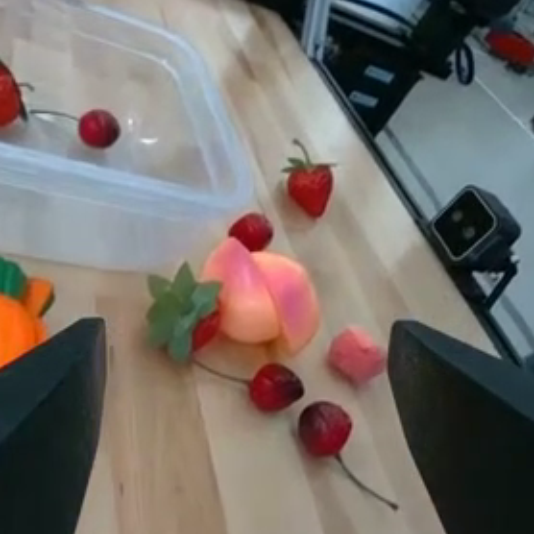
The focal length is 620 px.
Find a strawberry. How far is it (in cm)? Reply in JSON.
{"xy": [310, 175], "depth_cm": 42.4}
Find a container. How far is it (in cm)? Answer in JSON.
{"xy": [10, 191], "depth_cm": 24.0}
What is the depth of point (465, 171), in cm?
288.4
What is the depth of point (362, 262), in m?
0.412
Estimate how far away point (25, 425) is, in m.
0.068
